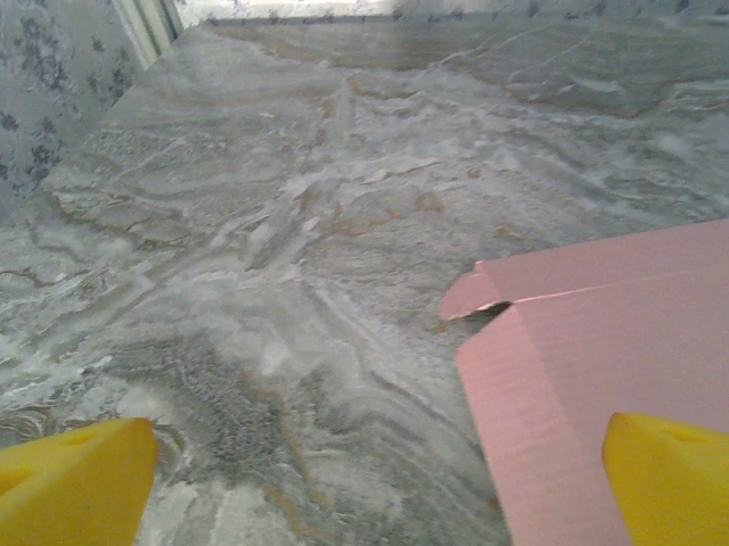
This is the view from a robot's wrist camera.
1. Of the two, the surface at (318, 430) and the flowery wall at (46, 104), which is closest to the camera?
the surface at (318, 430)
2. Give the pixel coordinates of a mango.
I can't tell, because I don't see any mango.
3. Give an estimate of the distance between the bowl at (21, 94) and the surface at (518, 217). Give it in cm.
I can't find the bowl in this picture.
4. Please tell me the depth of the surface at (640, 106) as seen from the camera. Give it in cm.
about 26.7 cm
